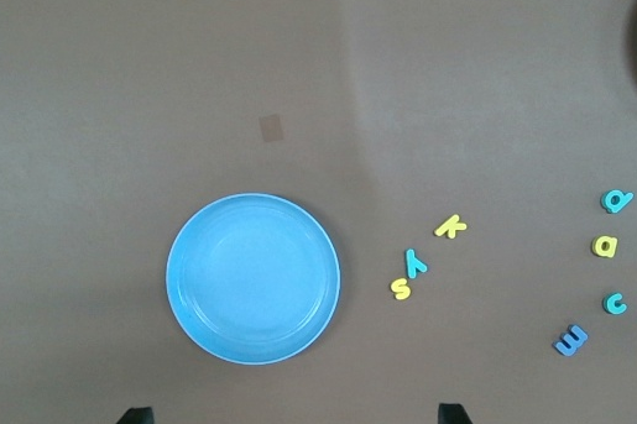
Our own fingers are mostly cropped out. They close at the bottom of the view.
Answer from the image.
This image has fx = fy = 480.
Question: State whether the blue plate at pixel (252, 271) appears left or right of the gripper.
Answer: left

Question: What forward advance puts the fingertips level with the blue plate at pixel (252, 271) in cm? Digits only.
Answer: 40.3

